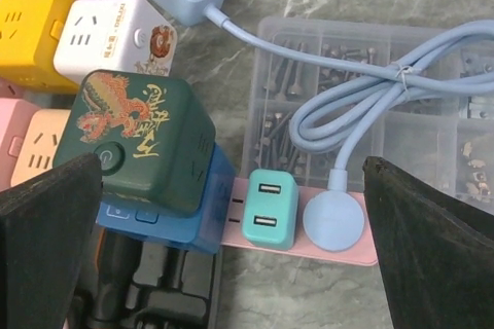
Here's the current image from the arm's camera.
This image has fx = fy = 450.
(1) Check the distance from my fingertips to the green cube at [140, 122]. Answer in mm.
Solution: That's about 70 millimetres.
(2) Tell me how far the end effector's fingertips are from the teal USB adaptor at [273, 189]. Answer in mm.
Solution: 108 millimetres, roughly.
(3) How long is a straight line from the fingertips to the plug at [118, 37], in mm?
Solution: 163 millimetres from the fingertips.
